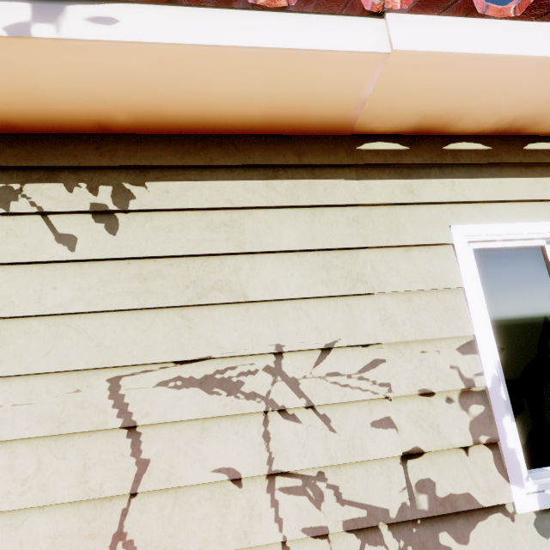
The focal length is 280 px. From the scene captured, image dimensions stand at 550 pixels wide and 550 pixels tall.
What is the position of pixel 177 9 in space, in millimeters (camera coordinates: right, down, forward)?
(-390, -1059, 1099)

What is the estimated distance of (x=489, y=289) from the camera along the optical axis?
156 centimetres

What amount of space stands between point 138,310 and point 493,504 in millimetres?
1849

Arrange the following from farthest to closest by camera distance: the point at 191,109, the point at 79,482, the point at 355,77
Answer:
the point at 191,109 > the point at 355,77 > the point at 79,482

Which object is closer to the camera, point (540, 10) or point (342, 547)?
point (342, 547)

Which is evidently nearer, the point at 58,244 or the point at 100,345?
the point at 100,345

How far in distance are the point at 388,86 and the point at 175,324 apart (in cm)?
153

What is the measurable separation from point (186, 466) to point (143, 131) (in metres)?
1.65

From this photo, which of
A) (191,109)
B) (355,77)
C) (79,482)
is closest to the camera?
(79,482)

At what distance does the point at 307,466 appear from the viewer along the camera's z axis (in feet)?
3.94

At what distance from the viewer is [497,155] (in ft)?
5.58

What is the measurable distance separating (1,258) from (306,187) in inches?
59.5

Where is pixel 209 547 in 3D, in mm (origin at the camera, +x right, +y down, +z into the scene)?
(-263, 1092, 1101)

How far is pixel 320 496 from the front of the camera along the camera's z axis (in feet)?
3.90

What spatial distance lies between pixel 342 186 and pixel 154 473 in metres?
1.64

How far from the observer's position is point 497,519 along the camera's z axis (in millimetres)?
1244

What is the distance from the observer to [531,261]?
1625 millimetres

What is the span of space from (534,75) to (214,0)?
160 cm

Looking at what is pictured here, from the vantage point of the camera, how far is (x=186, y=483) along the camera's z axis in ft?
3.75

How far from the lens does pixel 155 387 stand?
122 centimetres

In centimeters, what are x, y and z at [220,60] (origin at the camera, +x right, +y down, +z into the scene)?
(-23, -89, 114)

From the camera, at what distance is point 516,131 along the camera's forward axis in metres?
1.72
